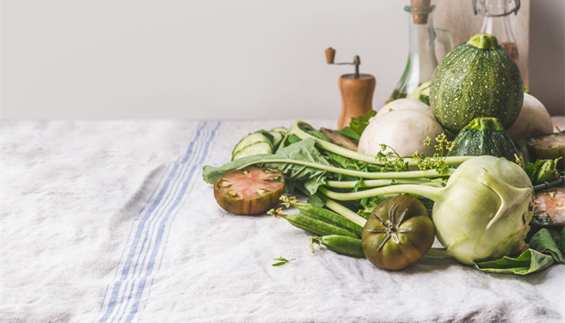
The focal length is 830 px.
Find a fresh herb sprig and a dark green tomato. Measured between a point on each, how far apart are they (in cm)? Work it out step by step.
Fresh herb sprig: pixel (437, 155), depth ≈ 87.4 cm
Dark green tomato: pixel (397, 233), depth ≈ 80.0 cm
Difference across the image ≈ 9.3 cm
Depth difference = 87.4 − 80.0 = 7.4 cm
Distance = √(difference across the image² + depth difference²) = √(9.3² + 7.4²) = 11.9 cm
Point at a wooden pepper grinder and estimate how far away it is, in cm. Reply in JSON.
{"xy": [353, 90], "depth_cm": 124.4}
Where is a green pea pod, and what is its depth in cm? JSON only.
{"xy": [315, 225], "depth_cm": 87.7}
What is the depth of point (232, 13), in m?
1.471
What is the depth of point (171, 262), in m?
0.845
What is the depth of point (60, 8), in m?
1.494
